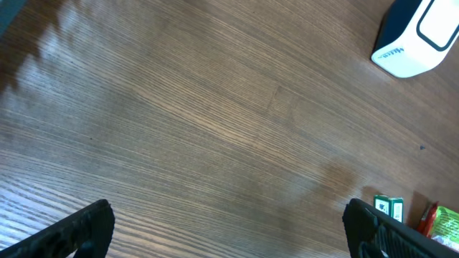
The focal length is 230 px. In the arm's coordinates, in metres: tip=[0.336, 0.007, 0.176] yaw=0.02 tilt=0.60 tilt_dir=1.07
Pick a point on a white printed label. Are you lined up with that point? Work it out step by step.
White printed label: pixel (397, 205)
Going straight down, the gripper lands at: (176, 166)
Offset right in the picture ≈ 0.329 m
Offset up in the picture ≈ -0.064 m
Picture right, in the arm's axes = (cos(yaw), sin(yaw)) = (cos(0.02), sin(0.02)) = (1.000, 0.020)
Picture up, in the arm's axes = (-sin(yaw), cos(yaw)) = (-0.020, 1.000)
Move = offset right × picture right + offset up × picture up = 0.329 × (1.000, 0.020) + (-0.064) × (-0.020, 1.000) = (0.330, -0.057) m
New position = tip + move = (0.336, 0.007) + (0.330, -0.057) = (0.666, -0.050) m
Distance to move = √(0.330² + (-0.057)²) = 0.335 m
Lined up (within 0.02 m)? 0.335 ≥ 0.02, so no
